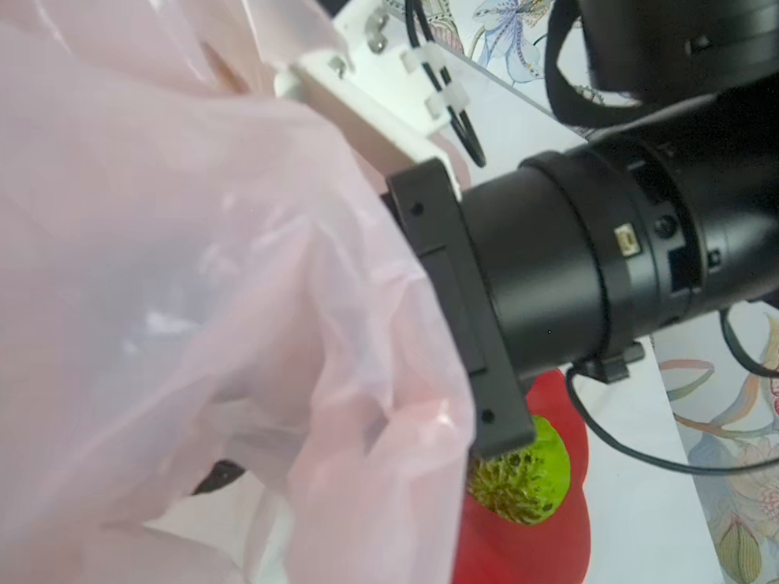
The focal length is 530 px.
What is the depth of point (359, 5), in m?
0.141
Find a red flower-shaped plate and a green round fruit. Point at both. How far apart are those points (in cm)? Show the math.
Red flower-shaped plate: pixel (533, 576), depth ≈ 34.0 cm
Green round fruit: pixel (527, 487), depth ≈ 33.9 cm
Difference across the image ≈ 5.4 cm
Depth difference = 34.0 − 33.9 = 0.1 cm
Distance = √(difference across the image² + depth difference²) = √(5.4² + 0.1²) = 5.4 cm
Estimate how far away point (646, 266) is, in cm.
12.7
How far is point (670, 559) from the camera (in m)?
0.539
